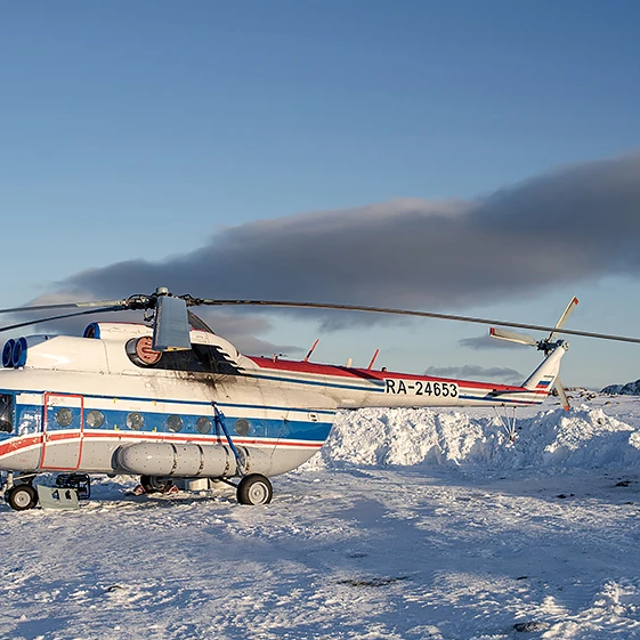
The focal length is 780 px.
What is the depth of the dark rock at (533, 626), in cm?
695.7
